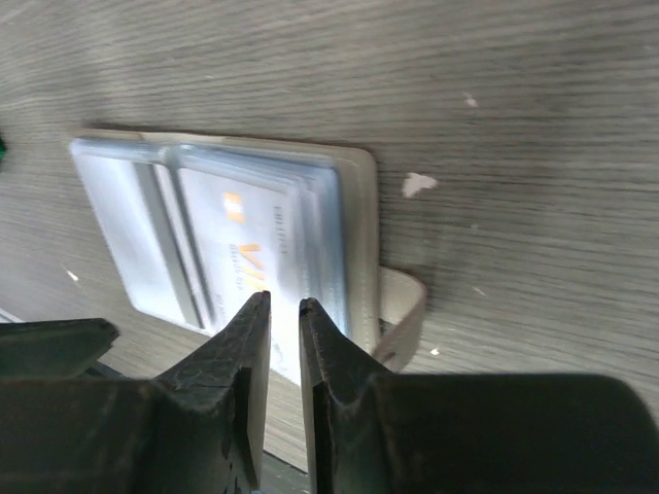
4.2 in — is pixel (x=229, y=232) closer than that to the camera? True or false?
false

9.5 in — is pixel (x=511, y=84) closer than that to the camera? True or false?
true

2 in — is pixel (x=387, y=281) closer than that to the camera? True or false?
false

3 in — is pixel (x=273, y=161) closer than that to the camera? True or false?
false

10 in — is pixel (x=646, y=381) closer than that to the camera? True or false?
true

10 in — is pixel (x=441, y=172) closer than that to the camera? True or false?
true

